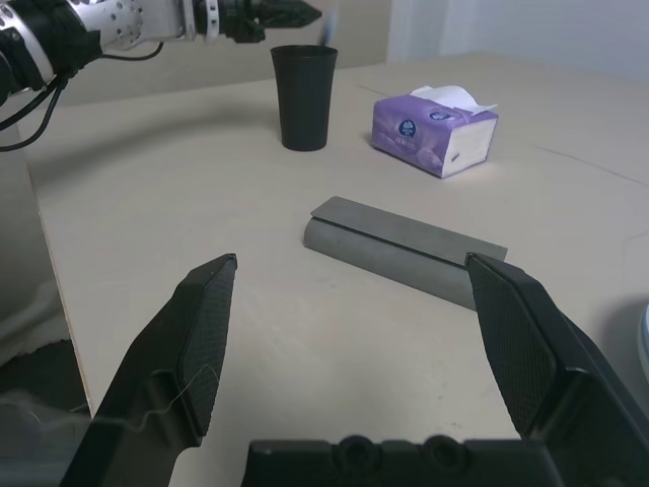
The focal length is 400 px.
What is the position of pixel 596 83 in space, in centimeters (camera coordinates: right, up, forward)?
(62.7, 35.7, 89.0)

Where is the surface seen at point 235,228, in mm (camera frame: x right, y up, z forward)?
(-79, 13, 381)

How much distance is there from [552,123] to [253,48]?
79.0 cm

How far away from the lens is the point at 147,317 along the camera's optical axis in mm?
285

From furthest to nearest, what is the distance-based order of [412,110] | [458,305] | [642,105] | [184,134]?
[642,105] > [184,134] > [412,110] > [458,305]

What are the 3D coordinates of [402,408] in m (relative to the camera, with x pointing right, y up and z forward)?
(0.049, -0.097, 0.233)

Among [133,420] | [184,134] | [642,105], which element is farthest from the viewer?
[642,105]

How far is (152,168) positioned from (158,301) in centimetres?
23.7

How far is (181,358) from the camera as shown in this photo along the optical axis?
82 millimetres

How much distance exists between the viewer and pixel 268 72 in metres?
1.150

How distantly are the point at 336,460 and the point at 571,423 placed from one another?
0.052 m

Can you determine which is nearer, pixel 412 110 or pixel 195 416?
pixel 195 416

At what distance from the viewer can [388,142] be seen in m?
0.519

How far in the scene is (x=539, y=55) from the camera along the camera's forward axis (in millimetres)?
1128

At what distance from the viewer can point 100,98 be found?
37.34 inches

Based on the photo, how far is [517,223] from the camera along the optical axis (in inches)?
15.77

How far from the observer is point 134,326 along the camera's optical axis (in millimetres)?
278

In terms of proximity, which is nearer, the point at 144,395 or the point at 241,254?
the point at 144,395

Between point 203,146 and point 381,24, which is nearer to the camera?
point 203,146

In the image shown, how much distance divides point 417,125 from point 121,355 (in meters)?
0.389

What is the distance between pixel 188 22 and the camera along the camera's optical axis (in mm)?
405

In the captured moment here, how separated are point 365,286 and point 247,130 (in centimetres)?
37.1

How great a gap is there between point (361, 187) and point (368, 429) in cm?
28.9
